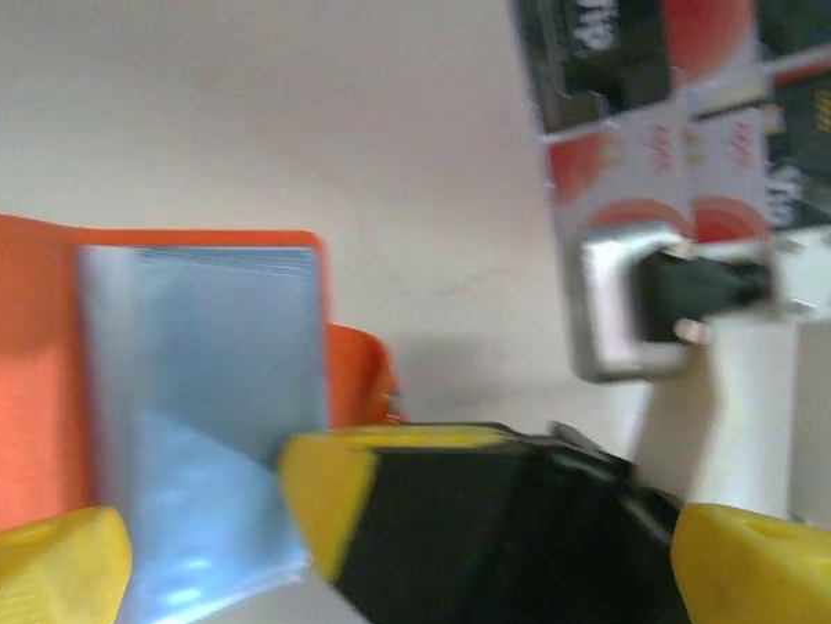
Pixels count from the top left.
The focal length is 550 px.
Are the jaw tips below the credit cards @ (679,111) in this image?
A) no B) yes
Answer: B
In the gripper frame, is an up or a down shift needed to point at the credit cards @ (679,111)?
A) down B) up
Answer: B
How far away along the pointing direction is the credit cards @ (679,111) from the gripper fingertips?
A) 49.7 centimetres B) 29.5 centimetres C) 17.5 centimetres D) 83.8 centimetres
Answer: C
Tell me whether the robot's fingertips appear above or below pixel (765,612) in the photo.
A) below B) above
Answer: B
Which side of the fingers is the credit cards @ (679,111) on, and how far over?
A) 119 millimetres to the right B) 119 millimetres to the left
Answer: A
